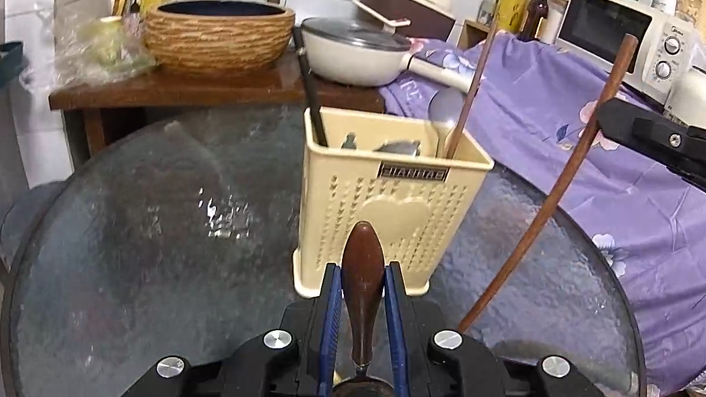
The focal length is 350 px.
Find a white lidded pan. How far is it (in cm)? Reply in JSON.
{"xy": [360, 50], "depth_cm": 74.8}
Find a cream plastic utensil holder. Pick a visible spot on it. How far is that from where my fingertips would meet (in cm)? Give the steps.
Where the fingertips would meet: at (364, 273), depth ~ 13.1 cm
Cream plastic utensil holder: at (389, 220), depth ~ 27.2 cm
Ahead = object depth - fingertip depth = 27.2 - 13.1 = 14.1 cm
Right of the fingertips ~ 1.9 cm
Down from the fingertips ~ -0.4 cm
Distance = sqrt(ahead**2 + right**2 + down**2) = sqrt(14.1**2 + 1.9**2 + (-0.4)**2) = 14.2 cm
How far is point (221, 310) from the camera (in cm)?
27.7
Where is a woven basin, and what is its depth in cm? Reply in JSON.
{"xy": [219, 36], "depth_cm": 64.0}
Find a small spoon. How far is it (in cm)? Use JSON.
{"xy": [363, 284], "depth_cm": 11.6}
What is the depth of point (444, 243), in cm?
30.6
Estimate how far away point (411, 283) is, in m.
0.33
